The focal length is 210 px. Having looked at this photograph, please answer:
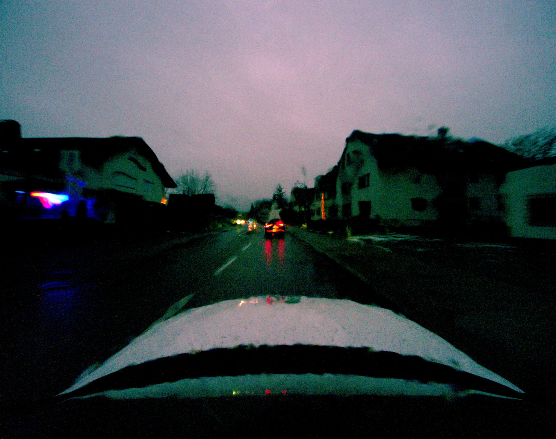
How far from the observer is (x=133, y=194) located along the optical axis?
23.9 m

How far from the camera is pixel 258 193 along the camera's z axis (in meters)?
23.7

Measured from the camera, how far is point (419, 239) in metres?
12.3

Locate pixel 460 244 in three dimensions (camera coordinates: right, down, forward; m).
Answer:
(8.68, 1.25, 10.13)

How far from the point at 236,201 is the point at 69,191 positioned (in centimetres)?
1330

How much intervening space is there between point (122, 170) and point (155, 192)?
6526 millimetres

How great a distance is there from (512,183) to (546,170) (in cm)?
129

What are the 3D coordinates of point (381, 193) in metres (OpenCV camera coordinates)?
(9.18, -2.22, 19.28)

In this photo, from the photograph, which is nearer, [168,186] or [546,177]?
[546,177]

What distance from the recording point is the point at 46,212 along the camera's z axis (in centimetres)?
1540

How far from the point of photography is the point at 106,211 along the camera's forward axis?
19807 millimetres

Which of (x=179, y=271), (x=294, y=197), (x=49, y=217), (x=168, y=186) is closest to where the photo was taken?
(x=179, y=271)

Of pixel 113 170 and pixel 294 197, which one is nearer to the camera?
pixel 113 170

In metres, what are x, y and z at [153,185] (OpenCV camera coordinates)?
(-17.37, -4.37, 28.20)

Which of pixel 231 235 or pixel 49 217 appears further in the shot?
pixel 231 235

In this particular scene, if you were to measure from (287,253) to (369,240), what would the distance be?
553 centimetres

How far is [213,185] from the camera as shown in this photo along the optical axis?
39.6m

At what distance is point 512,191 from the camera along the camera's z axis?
35.5ft

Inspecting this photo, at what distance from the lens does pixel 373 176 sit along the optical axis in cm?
2041

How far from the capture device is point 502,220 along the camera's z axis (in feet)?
36.4

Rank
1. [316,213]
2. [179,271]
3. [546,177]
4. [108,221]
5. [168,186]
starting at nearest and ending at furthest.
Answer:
[179,271] → [546,177] → [108,221] → [168,186] → [316,213]

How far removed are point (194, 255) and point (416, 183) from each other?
2021 centimetres

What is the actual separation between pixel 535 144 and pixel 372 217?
11751mm
